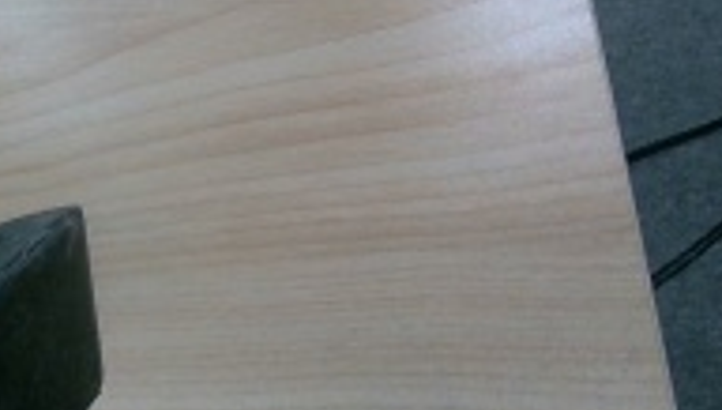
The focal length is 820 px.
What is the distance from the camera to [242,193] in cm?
17.0

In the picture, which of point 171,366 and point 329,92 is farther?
point 329,92

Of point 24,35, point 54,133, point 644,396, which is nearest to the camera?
point 644,396

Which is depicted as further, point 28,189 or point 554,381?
point 28,189

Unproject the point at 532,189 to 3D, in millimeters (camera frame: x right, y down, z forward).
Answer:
(33, -3, 156)

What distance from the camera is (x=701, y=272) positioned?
87.6 centimetres

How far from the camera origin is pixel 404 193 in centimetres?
16.2

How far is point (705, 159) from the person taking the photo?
97.1 centimetres

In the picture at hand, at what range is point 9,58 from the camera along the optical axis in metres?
0.219

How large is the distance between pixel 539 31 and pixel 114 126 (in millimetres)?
100

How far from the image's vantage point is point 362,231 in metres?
0.158

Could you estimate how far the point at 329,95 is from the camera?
18.5cm

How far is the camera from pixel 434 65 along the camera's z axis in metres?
0.185

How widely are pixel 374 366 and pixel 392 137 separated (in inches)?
2.13

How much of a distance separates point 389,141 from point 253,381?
0.193ft

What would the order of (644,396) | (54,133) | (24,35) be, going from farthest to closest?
(24,35)
(54,133)
(644,396)

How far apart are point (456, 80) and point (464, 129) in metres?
0.015

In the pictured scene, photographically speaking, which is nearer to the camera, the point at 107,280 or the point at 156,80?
the point at 107,280

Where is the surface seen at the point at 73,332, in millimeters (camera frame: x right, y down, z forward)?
(-32, 14, 92)

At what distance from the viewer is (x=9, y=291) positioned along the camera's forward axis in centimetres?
7.8

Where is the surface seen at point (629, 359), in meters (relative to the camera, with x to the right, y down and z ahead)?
(0.044, 0.025, 0.130)

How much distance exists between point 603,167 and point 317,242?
5.7 centimetres

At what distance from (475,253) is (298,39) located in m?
0.080
